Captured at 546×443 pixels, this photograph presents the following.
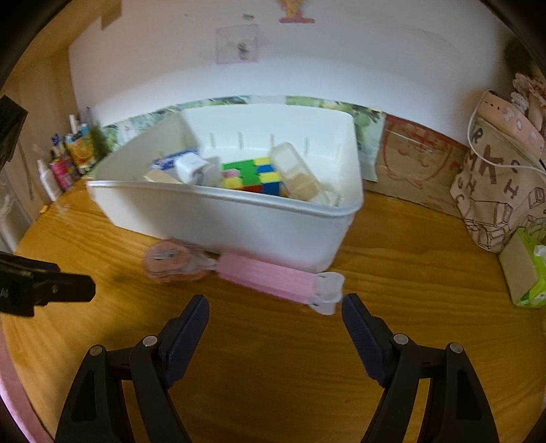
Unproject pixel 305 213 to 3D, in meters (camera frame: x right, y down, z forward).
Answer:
(0.017, -0.016, 0.121)

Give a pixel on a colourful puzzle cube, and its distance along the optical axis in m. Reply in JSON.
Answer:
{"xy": [253, 176], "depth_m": 0.193}

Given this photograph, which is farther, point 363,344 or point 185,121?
point 185,121

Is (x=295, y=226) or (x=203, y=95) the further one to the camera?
(x=203, y=95)

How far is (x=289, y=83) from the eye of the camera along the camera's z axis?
9.82 inches

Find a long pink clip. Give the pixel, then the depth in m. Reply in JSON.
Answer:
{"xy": [270, 279], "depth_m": 0.156}

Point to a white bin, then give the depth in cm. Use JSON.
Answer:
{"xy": [239, 222], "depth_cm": 14.6}

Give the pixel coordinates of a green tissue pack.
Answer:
[529,269]

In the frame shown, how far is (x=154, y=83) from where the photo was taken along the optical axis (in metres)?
0.269

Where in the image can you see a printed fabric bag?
(494,191)

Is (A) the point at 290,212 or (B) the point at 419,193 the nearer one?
(A) the point at 290,212

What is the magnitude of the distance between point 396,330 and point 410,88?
0.315 metres

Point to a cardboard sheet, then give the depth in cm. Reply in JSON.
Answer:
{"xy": [416, 160], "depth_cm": 27.8}

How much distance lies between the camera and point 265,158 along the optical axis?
0.215 meters

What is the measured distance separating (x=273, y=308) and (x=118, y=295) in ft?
0.522

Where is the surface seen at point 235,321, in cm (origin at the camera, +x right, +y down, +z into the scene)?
(-3.2, 6.4, 15.7)

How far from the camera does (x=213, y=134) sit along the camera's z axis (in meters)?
0.337

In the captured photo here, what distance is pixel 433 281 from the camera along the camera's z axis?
0.173m

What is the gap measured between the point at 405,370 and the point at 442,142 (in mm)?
356

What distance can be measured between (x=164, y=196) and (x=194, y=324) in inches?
4.14

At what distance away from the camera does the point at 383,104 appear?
0.764 feet

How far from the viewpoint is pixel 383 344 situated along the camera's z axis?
6.8 centimetres

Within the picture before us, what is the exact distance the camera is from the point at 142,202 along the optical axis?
0.160 meters
